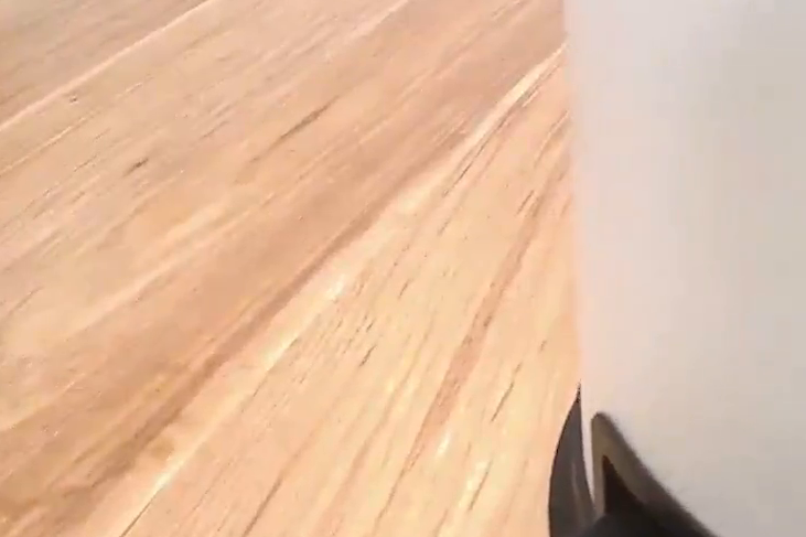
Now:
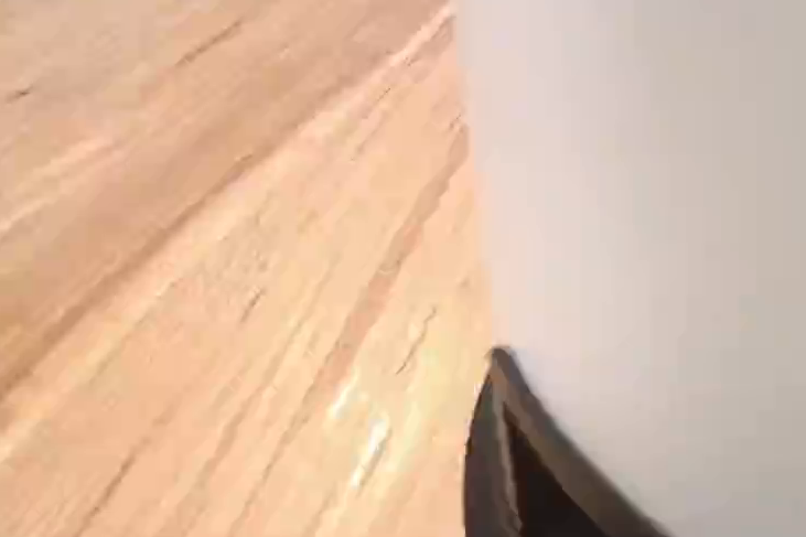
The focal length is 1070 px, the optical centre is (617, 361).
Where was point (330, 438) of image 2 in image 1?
[440, 470]
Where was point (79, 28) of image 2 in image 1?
[183, 104]
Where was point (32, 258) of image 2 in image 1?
[169, 314]
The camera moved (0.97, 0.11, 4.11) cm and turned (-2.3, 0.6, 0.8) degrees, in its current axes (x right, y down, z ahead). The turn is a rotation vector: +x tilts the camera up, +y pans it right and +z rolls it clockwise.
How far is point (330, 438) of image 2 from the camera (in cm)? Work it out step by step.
Match in image 1: (440, 470)
Lens distortion: small
Without the rotation = (440, 470) rotated by (2.3, -0.6, -0.8) degrees = (430, 429)
Disparity in x = 430 − 330 = 100 px
Pixels from centre = 430 − 617 = -187 px
Depth = (focal length × move right − pixels from centre × move ahead) / disparity = (1070 × 0.97 − (-187) × 4.11) / 100 = (1037.9 − (-768.57)) / 100 = 1806.47 / 100 = 18.1 cm
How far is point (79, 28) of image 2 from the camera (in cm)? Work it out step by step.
Match in image 1: (183, 104)
Lens distortion: too large to triangulate
Estimated depth ≈ 31.8 cm
